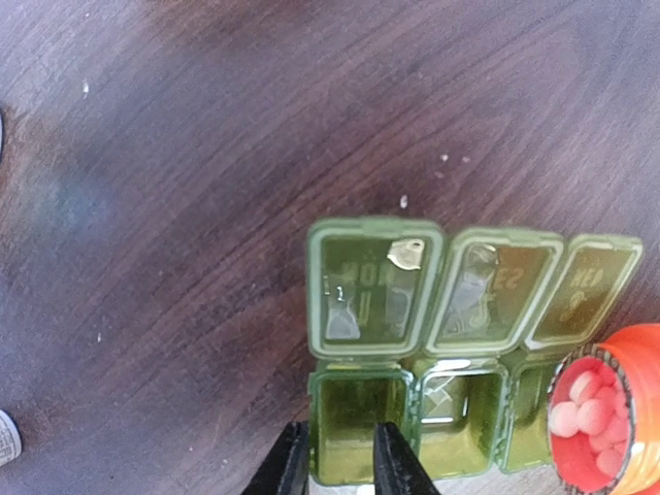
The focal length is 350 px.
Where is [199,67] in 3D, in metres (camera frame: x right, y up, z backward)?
(-0.055, 0.076, -0.117)

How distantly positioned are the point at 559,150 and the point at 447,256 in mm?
80

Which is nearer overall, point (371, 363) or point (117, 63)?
point (371, 363)

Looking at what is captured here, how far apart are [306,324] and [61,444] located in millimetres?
147

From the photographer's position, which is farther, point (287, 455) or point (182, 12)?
point (182, 12)

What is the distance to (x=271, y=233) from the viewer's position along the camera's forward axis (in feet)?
0.376

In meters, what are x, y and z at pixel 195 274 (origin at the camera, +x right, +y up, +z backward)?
(-0.051, -0.006, -0.116)

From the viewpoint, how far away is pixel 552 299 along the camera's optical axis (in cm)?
8.2

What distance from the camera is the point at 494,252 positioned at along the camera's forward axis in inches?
2.97

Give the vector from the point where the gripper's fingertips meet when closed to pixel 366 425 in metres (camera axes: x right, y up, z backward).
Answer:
(0.008, 0.000, -0.007)

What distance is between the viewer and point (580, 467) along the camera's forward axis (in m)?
0.066

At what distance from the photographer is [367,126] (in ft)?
0.373

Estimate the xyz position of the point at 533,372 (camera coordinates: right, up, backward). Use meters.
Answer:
(0.061, -0.036, -0.093)

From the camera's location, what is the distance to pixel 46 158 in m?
0.119

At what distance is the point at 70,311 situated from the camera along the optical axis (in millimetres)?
118

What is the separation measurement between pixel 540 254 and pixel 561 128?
72 millimetres

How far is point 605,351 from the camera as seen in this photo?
67mm

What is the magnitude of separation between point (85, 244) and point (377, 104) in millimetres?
128

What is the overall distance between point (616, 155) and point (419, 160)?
0.294 ft

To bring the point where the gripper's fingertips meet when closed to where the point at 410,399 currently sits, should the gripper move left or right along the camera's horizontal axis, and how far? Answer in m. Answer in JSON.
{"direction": "right", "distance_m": 0.019}

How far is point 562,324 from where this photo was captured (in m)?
0.087

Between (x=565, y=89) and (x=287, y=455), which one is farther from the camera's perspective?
(x=565, y=89)

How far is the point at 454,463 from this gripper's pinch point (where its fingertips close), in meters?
0.039

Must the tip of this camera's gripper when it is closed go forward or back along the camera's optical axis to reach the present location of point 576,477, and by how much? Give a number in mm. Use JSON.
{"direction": "back", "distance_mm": 28}

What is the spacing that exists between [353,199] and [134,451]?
0.454 feet
